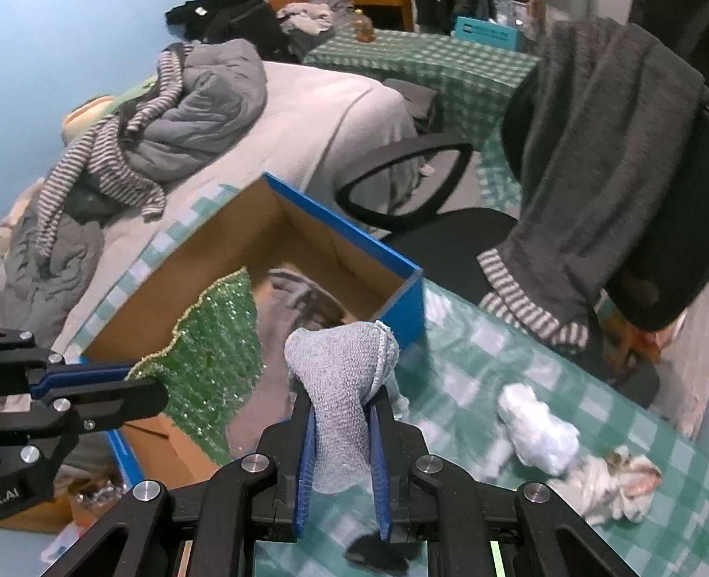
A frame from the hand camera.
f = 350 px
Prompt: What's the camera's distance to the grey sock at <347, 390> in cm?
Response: about 10.1 cm

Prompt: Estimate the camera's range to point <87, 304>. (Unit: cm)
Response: about 87.1 cm

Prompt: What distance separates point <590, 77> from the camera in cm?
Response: about 36.4 cm

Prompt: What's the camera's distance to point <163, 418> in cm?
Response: about 36.6 cm

